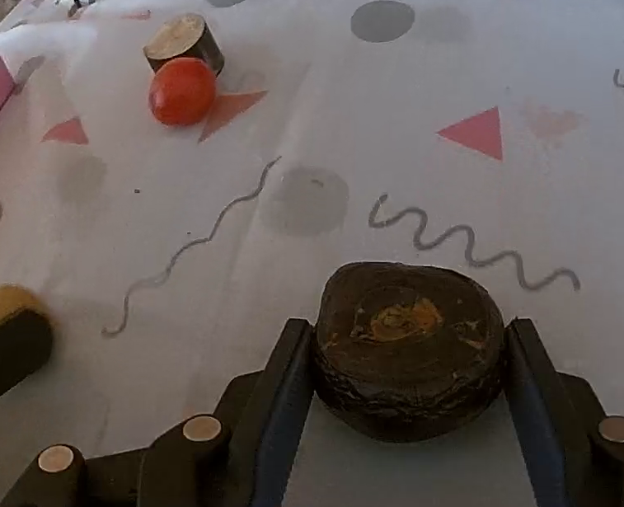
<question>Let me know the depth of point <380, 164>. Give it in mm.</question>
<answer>The distance between the lens and point <380, 164> is 171 millimetres.</answer>
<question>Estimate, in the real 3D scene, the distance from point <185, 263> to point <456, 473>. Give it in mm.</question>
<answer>Going straight from point <185, 263> to point <456, 473> covers 103 millimetres.</answer>
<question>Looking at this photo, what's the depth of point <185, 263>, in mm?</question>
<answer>The camera is separated from point <185, 263> by 162 millimetres.</answer>
